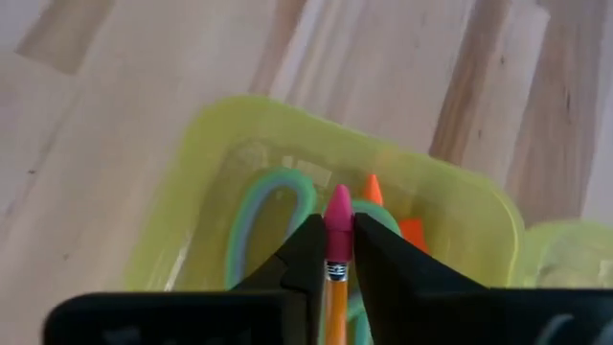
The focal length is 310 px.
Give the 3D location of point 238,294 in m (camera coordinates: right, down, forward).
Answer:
(-0.008, 0.014, 0.036)

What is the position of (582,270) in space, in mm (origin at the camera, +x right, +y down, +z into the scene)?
(141, 50, 160)

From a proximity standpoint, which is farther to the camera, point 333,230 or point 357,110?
point 357,110

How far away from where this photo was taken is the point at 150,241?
148 millimetres

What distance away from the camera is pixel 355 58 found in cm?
16.8

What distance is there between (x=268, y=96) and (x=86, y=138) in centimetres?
9.2

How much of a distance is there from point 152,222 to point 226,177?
41 mm

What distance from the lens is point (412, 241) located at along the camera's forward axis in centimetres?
14.8

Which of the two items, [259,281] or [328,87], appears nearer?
[259,281]

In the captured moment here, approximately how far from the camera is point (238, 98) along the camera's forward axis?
16.1cm

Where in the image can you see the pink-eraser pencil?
(336, 251)

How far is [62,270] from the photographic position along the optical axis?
0.471ft

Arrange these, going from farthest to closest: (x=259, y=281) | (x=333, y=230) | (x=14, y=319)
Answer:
1. (x=14, y=319)
2. (x=333, y=230)
3. (x=259, y=281)

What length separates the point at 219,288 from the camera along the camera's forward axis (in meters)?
0.15

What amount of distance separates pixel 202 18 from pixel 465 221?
173mm

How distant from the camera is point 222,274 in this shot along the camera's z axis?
0.484 feet

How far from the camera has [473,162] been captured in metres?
0.16

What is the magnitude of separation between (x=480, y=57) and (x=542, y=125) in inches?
1.98
